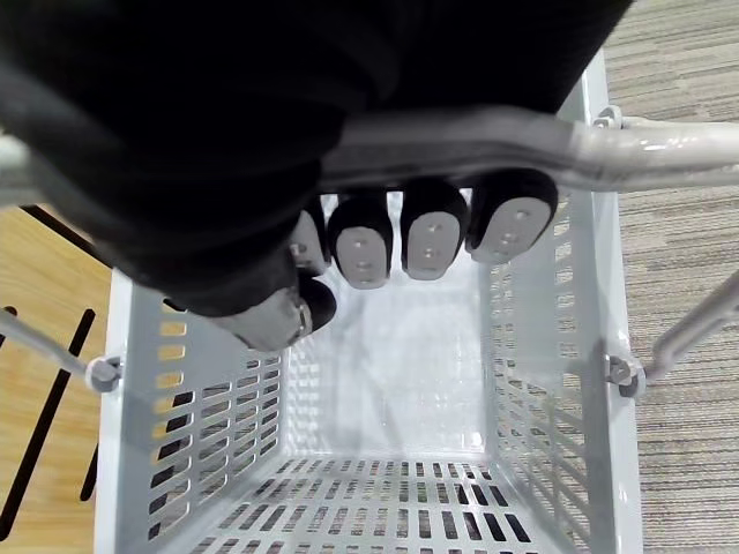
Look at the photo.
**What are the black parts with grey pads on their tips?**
They are the fingers of a robotic hand.

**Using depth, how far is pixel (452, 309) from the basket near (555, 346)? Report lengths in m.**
0.161

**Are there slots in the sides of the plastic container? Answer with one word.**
Yes

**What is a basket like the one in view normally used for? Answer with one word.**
Storage

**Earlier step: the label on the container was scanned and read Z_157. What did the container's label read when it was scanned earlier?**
The label read Z_157.

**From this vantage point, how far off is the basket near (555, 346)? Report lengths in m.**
0.195

